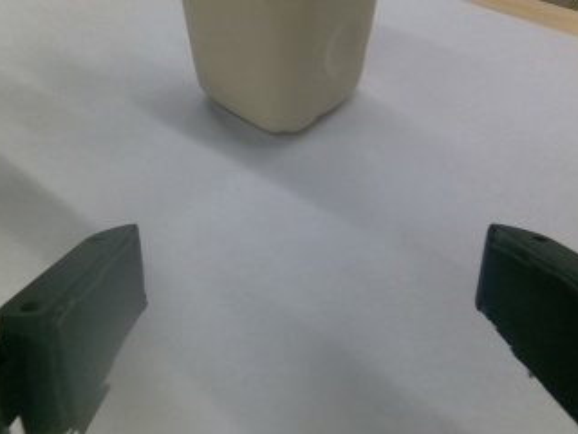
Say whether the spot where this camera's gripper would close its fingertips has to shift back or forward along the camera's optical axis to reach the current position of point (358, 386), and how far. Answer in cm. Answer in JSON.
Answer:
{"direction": "forward", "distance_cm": 2.8}

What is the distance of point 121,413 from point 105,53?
0.794 feet

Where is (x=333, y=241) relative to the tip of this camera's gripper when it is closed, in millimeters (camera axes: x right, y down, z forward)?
(15, 5, 66)

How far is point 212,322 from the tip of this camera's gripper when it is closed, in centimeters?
6.4

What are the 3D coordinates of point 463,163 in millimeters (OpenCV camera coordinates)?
(93, -28, 212)

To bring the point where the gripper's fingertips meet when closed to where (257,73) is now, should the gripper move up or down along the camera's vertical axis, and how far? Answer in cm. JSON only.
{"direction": "up", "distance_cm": 7.5}

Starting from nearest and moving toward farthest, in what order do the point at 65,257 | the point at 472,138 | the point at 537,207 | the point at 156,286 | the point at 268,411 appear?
the point at 65,257 < the point at 268,411 < the point at 156,286 < the point at 537,207 < the point at 472,138

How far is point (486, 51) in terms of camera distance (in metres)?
0.283

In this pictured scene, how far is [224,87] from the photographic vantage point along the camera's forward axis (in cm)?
21.3

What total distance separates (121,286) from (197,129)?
6.26 inches

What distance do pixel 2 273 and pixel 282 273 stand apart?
120 mm

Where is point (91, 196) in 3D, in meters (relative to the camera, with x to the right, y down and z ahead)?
(-0.098, -0.010, 0.191)

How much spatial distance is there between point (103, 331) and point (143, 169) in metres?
0.145

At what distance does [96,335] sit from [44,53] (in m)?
0.281

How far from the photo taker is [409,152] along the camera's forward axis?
0.710ft

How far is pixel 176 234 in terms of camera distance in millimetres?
179

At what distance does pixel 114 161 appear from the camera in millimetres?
206

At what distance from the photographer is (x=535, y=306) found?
7.9cm

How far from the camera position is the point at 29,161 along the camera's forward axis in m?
0.205

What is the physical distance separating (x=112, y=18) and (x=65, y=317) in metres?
0.315

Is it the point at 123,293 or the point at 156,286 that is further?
the point at 156,286

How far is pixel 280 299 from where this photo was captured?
0.160 metres

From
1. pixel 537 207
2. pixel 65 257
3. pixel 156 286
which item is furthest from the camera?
pixel 537 207

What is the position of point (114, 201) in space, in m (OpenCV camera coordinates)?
(-0.086, -0.008, 0.189)

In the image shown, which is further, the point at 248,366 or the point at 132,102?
the point at 132,102

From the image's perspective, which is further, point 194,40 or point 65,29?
point 65,29

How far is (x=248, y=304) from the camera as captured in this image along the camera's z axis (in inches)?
6.24
